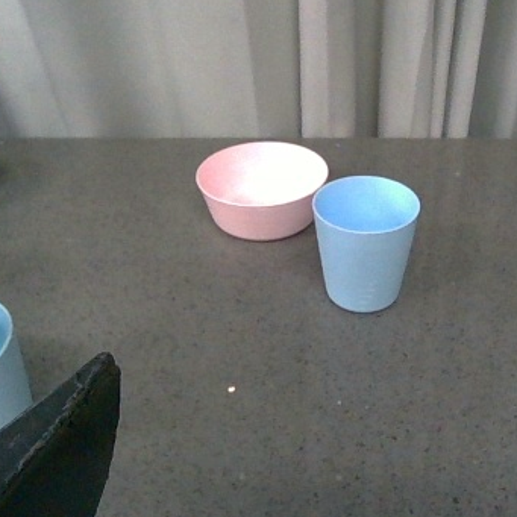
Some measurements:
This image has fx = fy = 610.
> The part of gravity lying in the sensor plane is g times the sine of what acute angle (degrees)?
54
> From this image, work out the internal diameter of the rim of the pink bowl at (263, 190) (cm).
11.4
